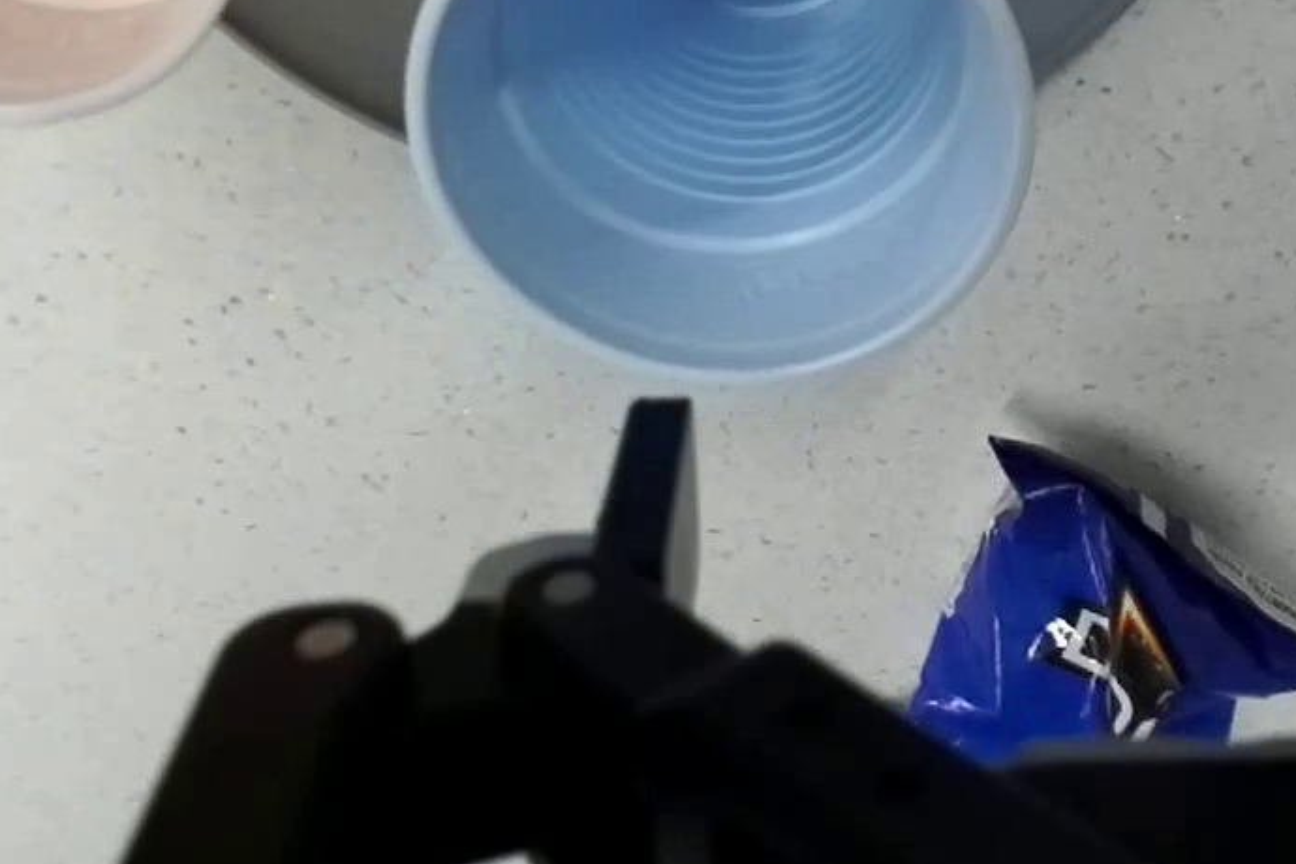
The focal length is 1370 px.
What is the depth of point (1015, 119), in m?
0.205
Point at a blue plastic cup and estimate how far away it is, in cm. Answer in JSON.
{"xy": [714, 96], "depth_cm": 28.5}
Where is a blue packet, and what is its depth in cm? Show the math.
Position in the image: (1116, 628)
Edges: (959, 588), (1293, 690)
Size in pixels = sqrt((1293 - 959)**2 + (690 - 588)**2) = 349 px
Actual size ~ 9.1 cm
Depth = focal length * actual size / size in pixels = 1370 * 9.1 / 349 = 35.7 cm
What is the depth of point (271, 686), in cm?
9.9
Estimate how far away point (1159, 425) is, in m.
0.381
